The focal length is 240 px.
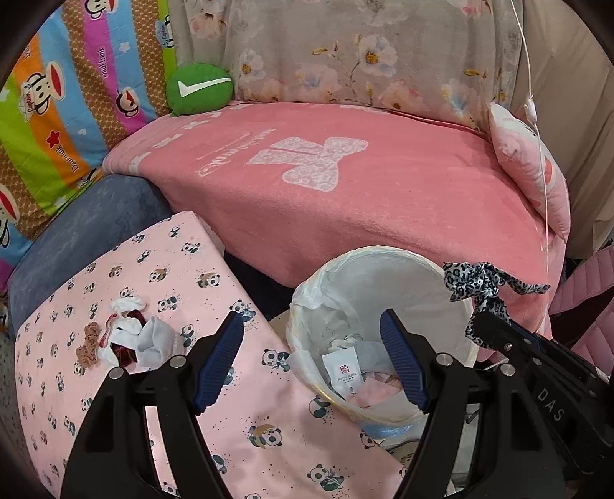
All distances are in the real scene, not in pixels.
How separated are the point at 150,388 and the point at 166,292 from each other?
11.33 inches

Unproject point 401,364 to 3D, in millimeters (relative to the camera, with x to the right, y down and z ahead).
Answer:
(36, 46, 84)

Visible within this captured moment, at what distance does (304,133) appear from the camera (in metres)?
0.589

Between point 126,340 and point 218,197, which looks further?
point 218,197

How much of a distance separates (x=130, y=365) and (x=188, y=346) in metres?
0.100

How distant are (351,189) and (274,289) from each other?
1.008 feet

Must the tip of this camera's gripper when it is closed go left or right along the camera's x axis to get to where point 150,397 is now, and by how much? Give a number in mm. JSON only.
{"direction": "left", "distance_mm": 60}

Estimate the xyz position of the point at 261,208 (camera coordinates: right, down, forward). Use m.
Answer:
(-0.094, -0.080, 0.425)

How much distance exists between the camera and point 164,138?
667 mm

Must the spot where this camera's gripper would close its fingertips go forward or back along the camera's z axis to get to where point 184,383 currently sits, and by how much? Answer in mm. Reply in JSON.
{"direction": "back", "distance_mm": 65}

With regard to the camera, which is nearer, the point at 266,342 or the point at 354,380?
the point at 266,342

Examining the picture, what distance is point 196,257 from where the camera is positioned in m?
0.350

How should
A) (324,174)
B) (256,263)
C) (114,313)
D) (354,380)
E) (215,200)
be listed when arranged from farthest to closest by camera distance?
(256,263)
(215,200)
(324,174)
(354,380)
(114,313)

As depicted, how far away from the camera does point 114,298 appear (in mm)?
285

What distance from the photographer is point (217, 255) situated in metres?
0.358

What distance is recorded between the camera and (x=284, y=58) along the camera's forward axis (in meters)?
0.736

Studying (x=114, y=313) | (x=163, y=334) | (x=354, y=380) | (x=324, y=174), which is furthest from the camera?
(x=324, y=174)

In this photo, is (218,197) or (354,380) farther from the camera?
(218,197)

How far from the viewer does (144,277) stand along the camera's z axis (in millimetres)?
318

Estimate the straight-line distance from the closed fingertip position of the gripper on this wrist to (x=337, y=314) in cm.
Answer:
27.3

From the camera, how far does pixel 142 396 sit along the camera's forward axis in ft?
0.192

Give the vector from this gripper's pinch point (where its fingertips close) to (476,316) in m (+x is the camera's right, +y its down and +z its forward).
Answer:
(0.115, 0.011, 0.002)

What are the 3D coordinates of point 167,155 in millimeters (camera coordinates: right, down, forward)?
(-426, -282, 555)

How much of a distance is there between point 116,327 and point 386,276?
40.9cm

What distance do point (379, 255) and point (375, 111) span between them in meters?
0.687

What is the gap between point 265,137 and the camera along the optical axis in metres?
0.576

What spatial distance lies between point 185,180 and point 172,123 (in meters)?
0.593
